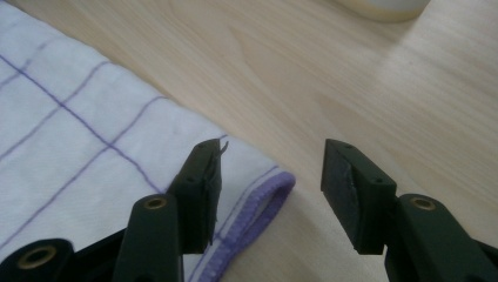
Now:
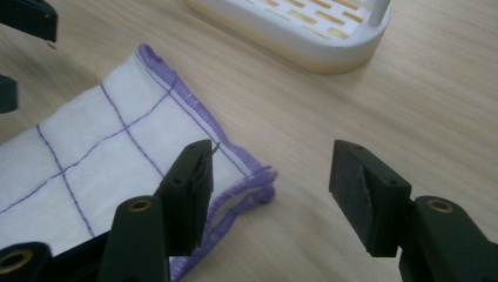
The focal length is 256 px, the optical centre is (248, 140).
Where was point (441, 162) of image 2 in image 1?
[480, 95]
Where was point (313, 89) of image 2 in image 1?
[369, 33]
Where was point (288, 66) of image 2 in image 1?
[348, 13]
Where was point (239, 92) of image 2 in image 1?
[304, 28]
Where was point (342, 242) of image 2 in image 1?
[393, 144]
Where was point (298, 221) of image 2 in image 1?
[356, 126]
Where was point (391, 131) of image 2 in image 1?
[437, 69]
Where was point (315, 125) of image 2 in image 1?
[371, 58]
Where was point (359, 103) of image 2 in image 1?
[410, 47]
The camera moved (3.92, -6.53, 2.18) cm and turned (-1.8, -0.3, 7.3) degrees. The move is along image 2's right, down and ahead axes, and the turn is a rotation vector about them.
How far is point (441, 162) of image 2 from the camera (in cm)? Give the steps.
Match in image 1: (480, 95)
Lens distortion: small
Without the rotation = (480, 95) rotated by (1.8, 0.3, -7.3) degrees = (476, 57)
Shift in y = 57 - 162 = -105 px
Pixels from centre = 57 - 140 = -83 px
Depth = (focal length * move down - pixels from centre * move ahead) / shift = (256 * (-6.53) - (-83) * 2.18) / (-105) = (-1671.68 - (-180.94)) / (-105) = -1490.74 / (-105) = 14.2 cm
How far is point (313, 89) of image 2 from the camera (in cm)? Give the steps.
Match in image 1: (369, 33)
Lens distortion: small
Without the rotation = (369, 33) rotated by (1.8, 0.3, -7.3) degrees = (357, 8)
Shift in y = 8 - 89 = -81 px
Pixels from centre = 8 - 140 = -132 px
Depth = (focal length * move down - pixels from centre * move ahead) / shift = (256 * (-6.53) - (-132) * 2.18) / (-81) = (-1671.68 - (-287.76)) / (-81) = -1383.92 / (-81) = 17.1 cm
